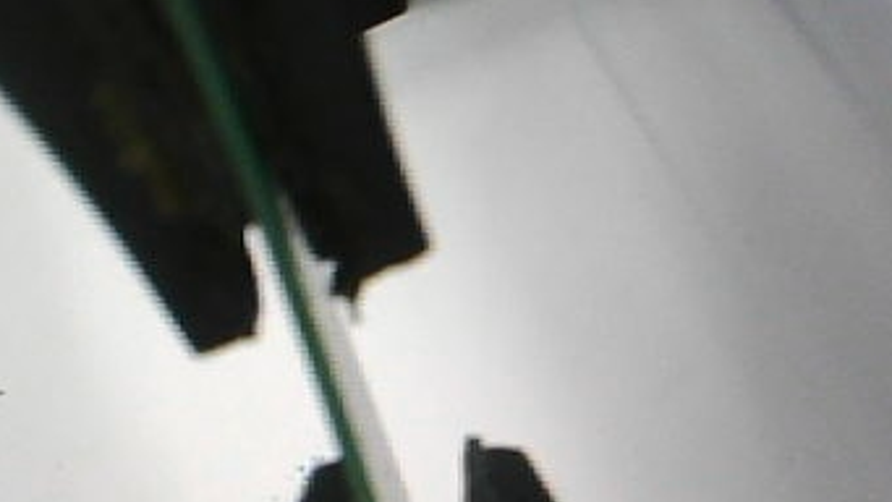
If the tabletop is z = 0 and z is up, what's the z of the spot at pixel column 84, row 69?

Around 22.2 cm.

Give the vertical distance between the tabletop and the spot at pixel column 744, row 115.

Around 0.0 cm.

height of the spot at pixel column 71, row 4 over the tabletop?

Around 22.6 cm.

